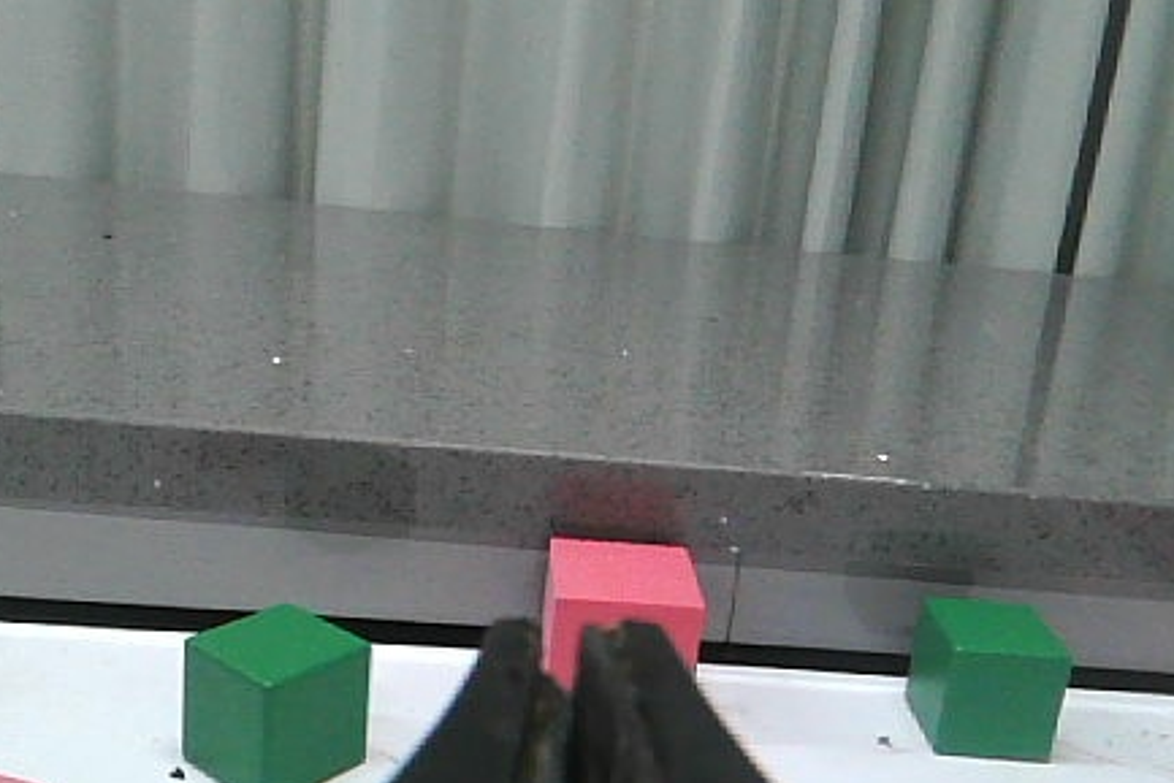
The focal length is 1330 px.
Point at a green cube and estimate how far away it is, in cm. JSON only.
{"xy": [277, 684], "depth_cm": 45.6}
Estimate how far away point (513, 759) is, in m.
0.092
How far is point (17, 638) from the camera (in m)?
0.566
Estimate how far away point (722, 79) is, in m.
1.142
